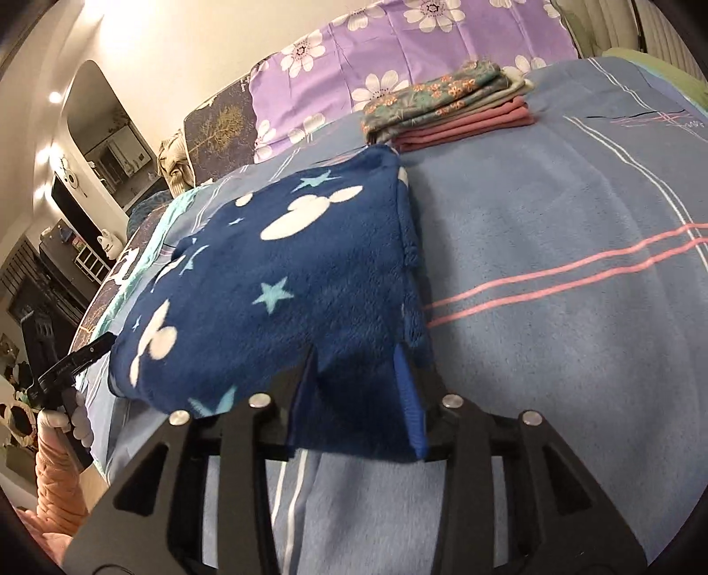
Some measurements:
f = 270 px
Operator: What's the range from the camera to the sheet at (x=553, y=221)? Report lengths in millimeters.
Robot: 155 mm
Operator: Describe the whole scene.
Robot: A black two-jaw gripper is at the near edge of a navy fleece item with teal stars and cream shapes, lying on a bed. Behind it is a small stack of folded cloth, with purple floral fabric at the back of the bed. On the left, a gloved hand in a peach sleeve is by another black device, with more of the home visible beyond.
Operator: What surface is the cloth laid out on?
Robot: It's on a bed covered with a blue-grey sheet with pink and white stripes.
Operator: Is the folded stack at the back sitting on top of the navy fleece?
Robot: No, it's behind it.
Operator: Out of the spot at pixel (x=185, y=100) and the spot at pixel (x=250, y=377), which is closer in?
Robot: The spot at pixel (x=250, y=377)
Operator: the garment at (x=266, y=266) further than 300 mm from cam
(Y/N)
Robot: N
